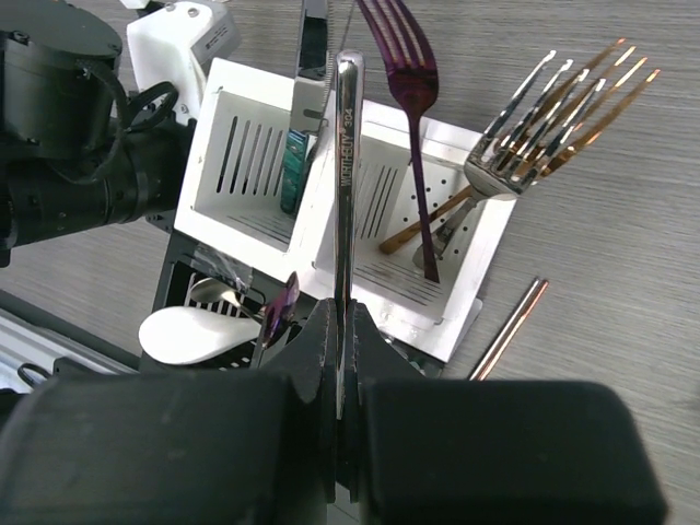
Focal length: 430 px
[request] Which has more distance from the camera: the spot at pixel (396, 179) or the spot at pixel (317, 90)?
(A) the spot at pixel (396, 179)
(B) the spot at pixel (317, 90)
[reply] (A) the spot at pixel (396, 179)
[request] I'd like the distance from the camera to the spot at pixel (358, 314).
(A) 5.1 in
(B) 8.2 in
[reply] (A) 5.1 in
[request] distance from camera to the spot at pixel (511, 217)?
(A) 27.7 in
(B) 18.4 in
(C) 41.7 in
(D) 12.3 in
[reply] (D) 12.3 in
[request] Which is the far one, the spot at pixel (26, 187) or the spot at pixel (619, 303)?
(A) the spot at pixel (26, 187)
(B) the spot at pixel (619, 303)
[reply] (B) the spot at pixel (619, 303)
